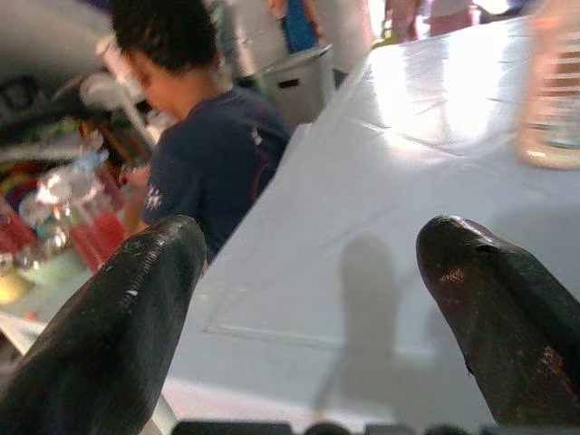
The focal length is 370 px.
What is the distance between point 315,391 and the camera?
14.6 cm

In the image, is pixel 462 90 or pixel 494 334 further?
pixel 462 90

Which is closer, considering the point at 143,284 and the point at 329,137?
the point at 143,284

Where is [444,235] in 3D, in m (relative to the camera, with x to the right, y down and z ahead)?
(0.038, 0.004, 0.093)

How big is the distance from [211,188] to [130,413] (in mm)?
603

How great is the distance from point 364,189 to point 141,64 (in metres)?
0.594

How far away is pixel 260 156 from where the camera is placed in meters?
0.664

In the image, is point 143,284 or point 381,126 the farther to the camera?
point 381,126

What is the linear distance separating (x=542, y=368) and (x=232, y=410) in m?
0.132

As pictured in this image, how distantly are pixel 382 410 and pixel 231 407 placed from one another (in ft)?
0.213

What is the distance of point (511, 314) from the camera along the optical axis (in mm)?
67

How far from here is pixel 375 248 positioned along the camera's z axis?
209mm

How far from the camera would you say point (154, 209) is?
2.206 feet

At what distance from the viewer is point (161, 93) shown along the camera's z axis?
0.721 m

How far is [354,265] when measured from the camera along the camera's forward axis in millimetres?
202

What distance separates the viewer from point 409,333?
15.5 cm

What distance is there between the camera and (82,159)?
3.086 ft

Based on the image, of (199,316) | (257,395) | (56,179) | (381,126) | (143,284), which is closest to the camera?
(143,284)

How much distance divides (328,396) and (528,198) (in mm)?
160

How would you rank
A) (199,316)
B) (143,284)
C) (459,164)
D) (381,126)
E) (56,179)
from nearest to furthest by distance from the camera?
(143,284)
(199,316)
(459,164)
(381,126)
(56,179)

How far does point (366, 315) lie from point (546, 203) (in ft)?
0.402

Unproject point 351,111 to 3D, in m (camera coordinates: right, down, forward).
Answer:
(0.070, -0.129, 0.448)

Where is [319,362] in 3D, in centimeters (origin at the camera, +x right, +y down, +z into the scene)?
(1.1, 6.2, 15.6)
